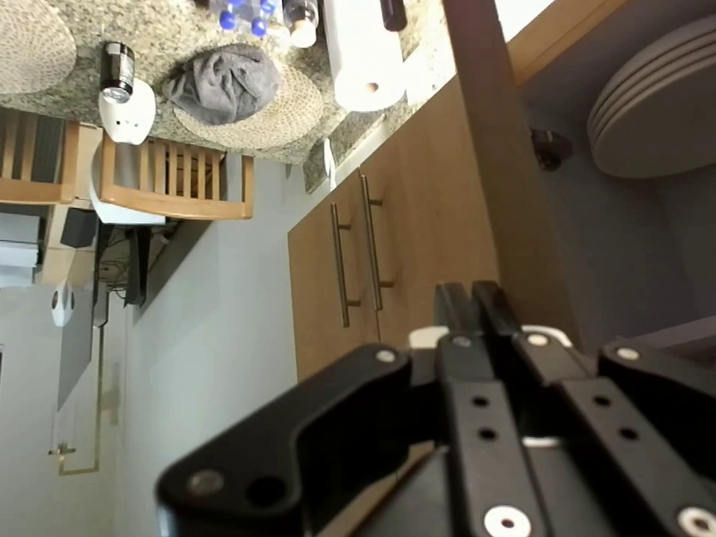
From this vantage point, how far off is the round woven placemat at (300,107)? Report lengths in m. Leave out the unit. 1.451
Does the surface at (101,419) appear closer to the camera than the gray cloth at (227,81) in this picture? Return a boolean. false
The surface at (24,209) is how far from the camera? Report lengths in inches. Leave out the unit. 148.9
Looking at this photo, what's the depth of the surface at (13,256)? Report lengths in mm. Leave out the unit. 3879
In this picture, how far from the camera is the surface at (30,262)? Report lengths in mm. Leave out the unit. 3994
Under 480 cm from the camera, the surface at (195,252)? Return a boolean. true
